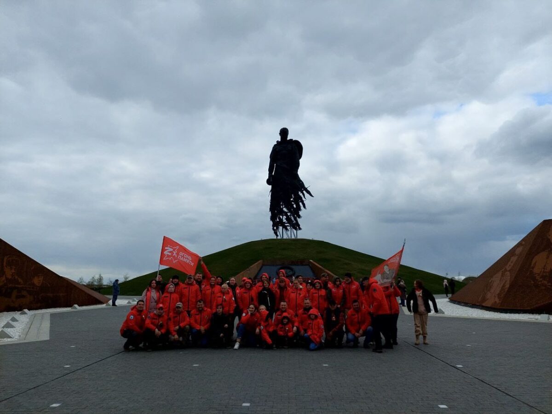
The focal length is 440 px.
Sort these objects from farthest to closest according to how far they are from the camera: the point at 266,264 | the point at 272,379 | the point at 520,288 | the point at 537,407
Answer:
1. the point at 266,264
2. the point at 520,288
3. the point at 272,379
4. the point at 537,407

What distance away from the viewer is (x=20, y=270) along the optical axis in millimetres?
19141

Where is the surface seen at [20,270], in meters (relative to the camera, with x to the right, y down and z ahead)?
(-11.04, 2.76, 19.17)

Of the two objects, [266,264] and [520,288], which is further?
[266,264]

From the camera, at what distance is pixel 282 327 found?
10.4 metres

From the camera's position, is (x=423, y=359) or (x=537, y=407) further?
(x=423, y=359)

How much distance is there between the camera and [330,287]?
11.4 m

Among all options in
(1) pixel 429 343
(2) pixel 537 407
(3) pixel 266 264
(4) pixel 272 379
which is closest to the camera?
(2) pixel 537 407

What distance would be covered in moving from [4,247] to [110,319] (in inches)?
242

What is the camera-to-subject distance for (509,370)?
299 inches

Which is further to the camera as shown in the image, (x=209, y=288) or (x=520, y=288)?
(x=520, y=288)

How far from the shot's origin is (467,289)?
2347 centimetres

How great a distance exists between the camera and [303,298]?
36.1ft

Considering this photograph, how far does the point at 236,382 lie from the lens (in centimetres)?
673

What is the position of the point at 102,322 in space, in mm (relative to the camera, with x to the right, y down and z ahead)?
(-6017, 4019, 15383)

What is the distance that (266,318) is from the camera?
10570 millimetres

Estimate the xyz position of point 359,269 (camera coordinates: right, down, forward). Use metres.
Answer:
(6.45, 4.84, 34.41)

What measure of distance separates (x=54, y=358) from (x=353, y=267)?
92.7 feet

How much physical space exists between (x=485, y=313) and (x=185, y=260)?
1314 cm

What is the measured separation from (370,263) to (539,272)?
2073 centimetres

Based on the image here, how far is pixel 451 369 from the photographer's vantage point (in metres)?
7.66

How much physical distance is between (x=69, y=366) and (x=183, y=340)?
306cm

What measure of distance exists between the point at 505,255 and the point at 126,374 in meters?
19.6
